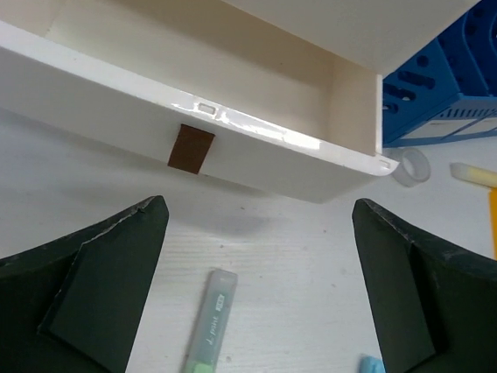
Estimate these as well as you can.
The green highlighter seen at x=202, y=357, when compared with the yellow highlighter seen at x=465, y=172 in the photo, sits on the left.
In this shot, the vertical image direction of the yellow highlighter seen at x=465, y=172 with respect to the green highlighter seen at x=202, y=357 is up.
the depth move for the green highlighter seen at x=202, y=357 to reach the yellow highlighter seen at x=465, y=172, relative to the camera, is farther
